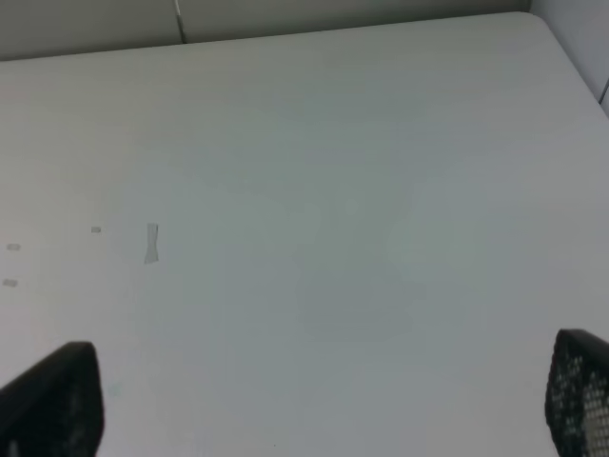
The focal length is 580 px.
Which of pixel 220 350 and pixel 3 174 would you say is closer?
pixel 220 350

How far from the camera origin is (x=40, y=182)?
54.5 centimetres

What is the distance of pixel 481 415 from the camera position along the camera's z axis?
393 millimetres

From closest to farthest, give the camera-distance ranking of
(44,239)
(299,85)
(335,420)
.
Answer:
(335,420), (44,239), (299,85)

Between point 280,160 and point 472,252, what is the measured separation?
0.200 m

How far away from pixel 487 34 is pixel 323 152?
28.4cm

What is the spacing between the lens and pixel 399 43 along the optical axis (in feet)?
2.254

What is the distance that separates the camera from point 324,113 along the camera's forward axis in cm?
60.4

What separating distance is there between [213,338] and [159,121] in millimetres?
268

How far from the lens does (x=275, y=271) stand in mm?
473

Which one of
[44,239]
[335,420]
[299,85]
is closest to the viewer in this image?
[335,420]

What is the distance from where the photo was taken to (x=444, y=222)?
0.505m

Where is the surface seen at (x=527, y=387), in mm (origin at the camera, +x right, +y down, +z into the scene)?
(153, 110, 406)

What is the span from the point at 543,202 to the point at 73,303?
406mm

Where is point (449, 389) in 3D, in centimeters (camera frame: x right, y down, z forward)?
(9.9, 11.1, 40.5)

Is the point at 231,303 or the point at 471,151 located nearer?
the point at 231,303

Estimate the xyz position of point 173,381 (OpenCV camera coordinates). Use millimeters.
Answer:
(-94, 107, 412)

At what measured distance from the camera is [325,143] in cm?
57.4

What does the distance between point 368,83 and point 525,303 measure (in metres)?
0.303

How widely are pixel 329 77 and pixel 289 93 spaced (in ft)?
0.171

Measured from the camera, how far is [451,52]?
0.672 meters

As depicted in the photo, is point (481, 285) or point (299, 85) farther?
point (299, 85)

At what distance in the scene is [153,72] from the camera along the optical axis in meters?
0.656
